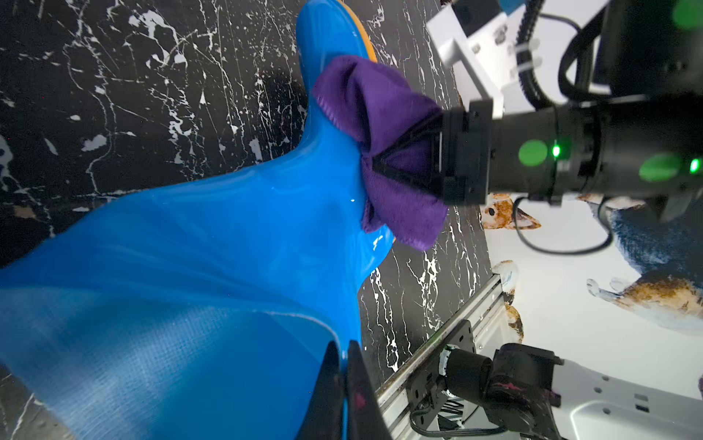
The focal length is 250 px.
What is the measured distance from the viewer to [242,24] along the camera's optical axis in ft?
0.805

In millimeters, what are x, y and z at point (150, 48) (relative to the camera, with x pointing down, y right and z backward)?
(-123, -152, -193)

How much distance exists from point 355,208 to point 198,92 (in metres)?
0.166

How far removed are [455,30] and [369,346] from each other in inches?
12.30

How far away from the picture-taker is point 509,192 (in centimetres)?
17.9

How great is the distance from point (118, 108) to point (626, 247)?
0.739m

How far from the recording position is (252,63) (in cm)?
24.7

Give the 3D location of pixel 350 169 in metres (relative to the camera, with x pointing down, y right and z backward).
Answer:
(-0.039, 0.006, -0.225)

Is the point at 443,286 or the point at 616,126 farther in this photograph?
the point at 443,286

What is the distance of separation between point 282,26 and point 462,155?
244mm

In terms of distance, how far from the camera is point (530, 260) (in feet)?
1.815

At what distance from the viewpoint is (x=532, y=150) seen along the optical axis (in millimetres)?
160

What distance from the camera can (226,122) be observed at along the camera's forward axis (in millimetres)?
225

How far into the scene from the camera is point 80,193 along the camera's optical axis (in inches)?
6.28

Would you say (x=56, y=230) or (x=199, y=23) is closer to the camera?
(x=56, y=230)

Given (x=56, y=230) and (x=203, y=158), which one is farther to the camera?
(x=203, y=158)

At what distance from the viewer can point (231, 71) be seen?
23.3 cm

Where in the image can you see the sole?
(364,37)
